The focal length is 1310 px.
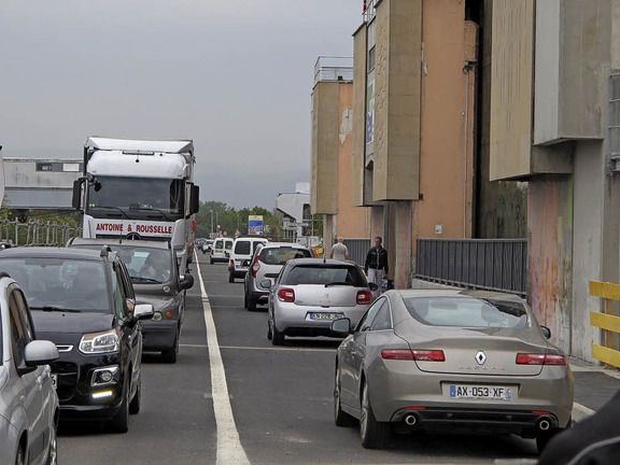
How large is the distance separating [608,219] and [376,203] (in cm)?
3087

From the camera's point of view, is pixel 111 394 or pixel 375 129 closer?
pixel 111 394

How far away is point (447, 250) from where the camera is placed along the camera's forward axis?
3681 centimetres

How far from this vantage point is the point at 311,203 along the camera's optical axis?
73753mm

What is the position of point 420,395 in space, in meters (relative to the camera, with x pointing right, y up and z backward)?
(0.87, -1.29, -10.31)

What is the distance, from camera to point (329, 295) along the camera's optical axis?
72.7ft

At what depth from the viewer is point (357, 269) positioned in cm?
2243

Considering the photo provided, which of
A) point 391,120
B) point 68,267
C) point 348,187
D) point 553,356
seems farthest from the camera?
point 348,187

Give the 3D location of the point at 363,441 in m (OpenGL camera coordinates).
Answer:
(0.45, -1.77, -11.06)

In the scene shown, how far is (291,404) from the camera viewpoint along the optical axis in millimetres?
14304

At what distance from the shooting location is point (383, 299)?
470 inches

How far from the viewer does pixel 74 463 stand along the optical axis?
32.4 feet

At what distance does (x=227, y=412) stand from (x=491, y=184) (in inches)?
1130

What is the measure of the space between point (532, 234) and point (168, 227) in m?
9.55

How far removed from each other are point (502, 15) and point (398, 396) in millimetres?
15279

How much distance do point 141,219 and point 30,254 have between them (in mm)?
16823

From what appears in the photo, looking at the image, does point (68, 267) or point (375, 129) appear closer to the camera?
point (68, 267)

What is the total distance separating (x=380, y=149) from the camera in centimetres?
4377

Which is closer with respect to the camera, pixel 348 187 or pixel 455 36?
pixel 455 36

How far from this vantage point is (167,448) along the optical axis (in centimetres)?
1077

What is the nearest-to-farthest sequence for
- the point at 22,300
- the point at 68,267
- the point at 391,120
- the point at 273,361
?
the point at 22,300
the point at 68,267
the point at 273,361
the point at 391,120

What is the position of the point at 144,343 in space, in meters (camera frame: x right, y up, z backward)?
(-2.30, -1.55, -18.16)

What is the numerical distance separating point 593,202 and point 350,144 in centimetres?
5071
